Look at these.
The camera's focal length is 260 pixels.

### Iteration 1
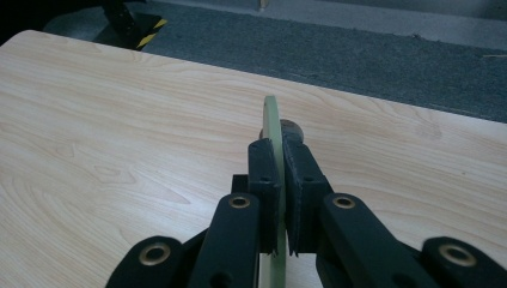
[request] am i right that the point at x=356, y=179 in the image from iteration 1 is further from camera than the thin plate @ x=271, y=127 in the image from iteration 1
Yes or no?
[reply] yes
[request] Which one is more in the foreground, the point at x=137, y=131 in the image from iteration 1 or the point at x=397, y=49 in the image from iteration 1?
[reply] point at x=137, y=131 in the image from iteration 1

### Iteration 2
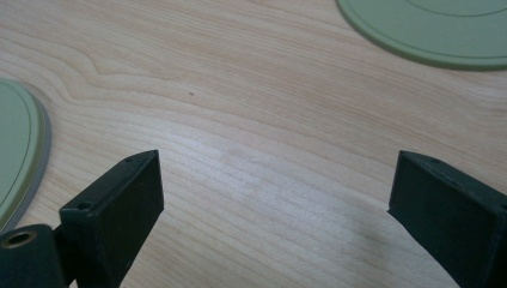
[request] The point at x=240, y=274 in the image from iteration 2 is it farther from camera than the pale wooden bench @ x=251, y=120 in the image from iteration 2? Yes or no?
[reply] no
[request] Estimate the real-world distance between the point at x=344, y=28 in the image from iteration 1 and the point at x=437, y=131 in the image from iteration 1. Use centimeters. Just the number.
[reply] 115.3
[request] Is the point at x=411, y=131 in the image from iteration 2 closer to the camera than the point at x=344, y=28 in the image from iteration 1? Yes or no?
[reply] yes
